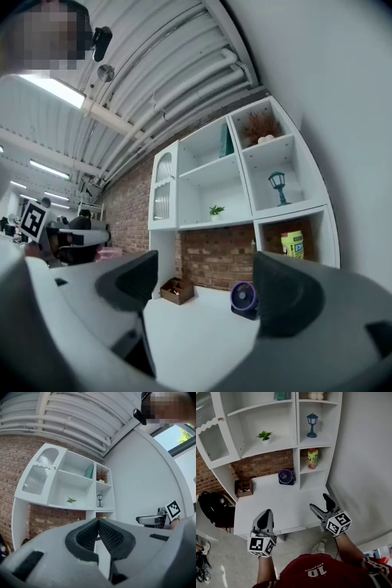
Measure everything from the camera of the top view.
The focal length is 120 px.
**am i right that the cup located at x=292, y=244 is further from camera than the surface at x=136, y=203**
no

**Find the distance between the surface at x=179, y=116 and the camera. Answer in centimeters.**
approximately 125.7cm

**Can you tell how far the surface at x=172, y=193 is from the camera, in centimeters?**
approximately 71.4cm

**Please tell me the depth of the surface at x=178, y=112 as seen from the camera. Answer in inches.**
approximately 45.5in

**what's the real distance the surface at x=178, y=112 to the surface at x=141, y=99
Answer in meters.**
approximately 0.712m

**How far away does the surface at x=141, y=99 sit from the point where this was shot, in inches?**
approximately 50.4in

